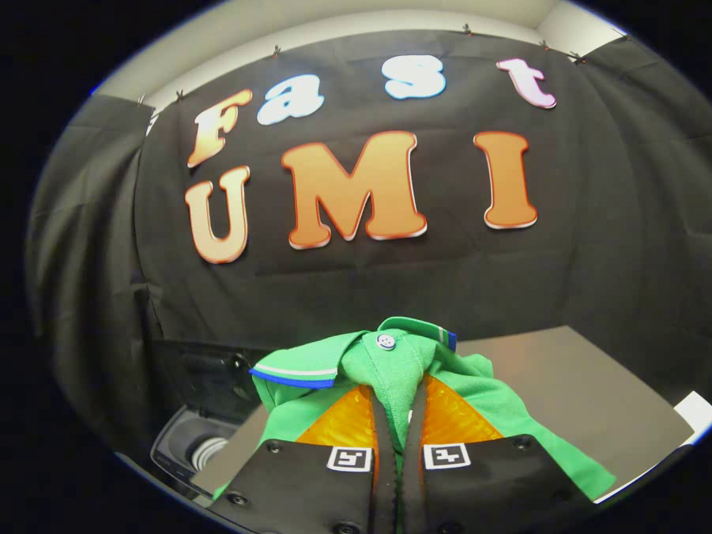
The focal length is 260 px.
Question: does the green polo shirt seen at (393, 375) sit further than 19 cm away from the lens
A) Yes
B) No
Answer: B

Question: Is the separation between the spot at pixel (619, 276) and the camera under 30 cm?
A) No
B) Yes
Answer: A

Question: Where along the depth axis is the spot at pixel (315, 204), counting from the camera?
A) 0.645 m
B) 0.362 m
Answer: A

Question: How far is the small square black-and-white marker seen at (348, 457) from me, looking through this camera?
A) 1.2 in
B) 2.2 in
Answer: B

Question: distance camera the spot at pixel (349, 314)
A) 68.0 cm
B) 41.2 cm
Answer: A

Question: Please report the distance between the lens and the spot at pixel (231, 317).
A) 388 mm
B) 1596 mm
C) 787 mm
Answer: C

